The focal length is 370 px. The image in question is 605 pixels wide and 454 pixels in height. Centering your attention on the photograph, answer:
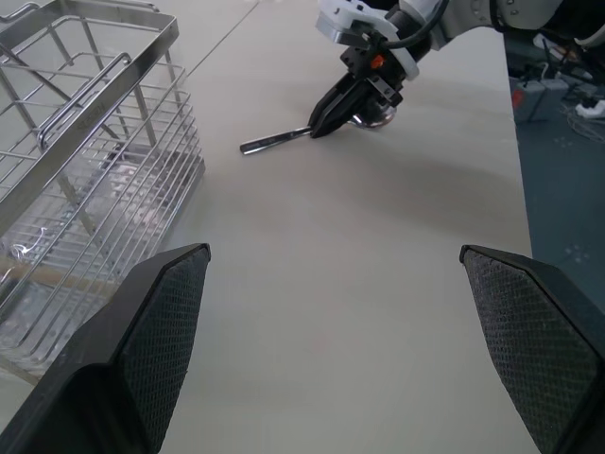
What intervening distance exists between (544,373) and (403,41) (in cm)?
31.1

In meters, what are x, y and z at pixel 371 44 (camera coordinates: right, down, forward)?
(0.058, -0.155, 0.314)

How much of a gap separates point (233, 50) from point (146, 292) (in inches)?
19.10

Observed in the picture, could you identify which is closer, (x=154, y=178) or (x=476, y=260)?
(x=476, y=260)

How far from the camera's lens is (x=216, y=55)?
18.66 inches

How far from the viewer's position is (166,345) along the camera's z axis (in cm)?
7.2

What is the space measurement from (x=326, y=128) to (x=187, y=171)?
14.4 cm

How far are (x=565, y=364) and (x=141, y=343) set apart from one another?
0.233ft

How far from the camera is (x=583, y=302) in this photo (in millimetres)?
66

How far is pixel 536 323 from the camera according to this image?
0.07 meters

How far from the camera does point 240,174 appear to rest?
34.4 centimetres

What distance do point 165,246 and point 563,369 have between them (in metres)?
0.27

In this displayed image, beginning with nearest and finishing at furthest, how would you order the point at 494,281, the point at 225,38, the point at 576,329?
the point at 576,329 → the point at 494,281 → the point at 225,38

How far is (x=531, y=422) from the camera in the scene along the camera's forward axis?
72 mm

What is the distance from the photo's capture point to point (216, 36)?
507 millimetres

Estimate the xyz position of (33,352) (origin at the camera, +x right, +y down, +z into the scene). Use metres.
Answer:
(-0.154, 0.071, 0.213)

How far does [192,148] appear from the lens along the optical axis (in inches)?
11.85

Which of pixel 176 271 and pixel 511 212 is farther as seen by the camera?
pixel 511 212

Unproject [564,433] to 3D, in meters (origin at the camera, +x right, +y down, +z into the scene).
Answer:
(0.044, 0.035, 0.062)

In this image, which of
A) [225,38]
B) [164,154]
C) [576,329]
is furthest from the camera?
[225,38]

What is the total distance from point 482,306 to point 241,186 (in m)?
0.27

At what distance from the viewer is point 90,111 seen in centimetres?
17.8
